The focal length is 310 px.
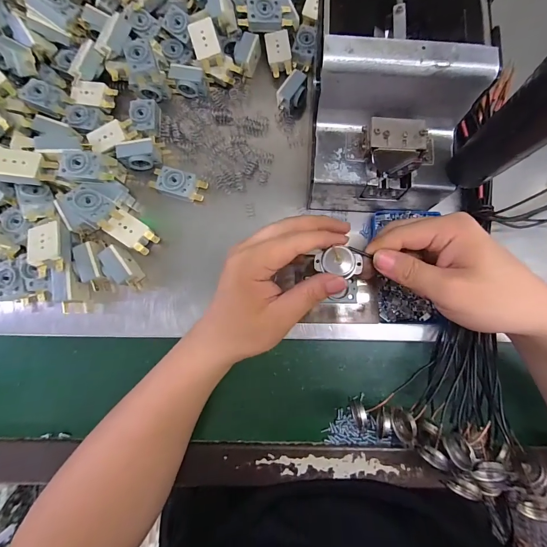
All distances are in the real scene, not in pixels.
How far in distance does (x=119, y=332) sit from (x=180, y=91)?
0.883ft

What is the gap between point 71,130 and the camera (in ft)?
1.130

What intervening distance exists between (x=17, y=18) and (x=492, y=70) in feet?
1.463

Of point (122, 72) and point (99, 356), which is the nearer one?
point (122, 72)

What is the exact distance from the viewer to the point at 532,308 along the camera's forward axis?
194 millimetres

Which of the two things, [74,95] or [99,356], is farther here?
[99,356]

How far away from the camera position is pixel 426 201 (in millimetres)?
297

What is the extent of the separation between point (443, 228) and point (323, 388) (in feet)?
0.676

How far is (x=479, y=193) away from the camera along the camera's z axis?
11.56 inches

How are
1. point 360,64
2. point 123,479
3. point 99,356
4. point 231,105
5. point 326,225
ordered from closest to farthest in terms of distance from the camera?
point 360,64 < point 326,225 < point 123,479 < point 231,105 < point 99,356

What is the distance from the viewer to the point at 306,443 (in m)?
0.331

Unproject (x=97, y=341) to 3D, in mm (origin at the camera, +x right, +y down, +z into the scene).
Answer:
(-285, 107, 560)

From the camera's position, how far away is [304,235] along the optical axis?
226 mm

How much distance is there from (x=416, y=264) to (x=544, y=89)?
0.403ft

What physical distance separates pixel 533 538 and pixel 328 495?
3.299ft

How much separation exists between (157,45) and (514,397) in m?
0.532

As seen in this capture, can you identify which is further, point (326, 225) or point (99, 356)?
point (99, 356)

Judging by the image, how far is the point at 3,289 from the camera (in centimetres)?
32.5

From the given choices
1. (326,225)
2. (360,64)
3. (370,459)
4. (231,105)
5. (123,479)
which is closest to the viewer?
(360,64)

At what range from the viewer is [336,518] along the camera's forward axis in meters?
0.296

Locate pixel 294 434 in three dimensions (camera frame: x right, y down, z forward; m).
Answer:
(0.024, 0.160, 0.334)

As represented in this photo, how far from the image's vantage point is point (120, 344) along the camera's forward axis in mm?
567

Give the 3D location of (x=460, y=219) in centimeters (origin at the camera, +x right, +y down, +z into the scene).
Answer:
(12.8, -3.8, 19.9)
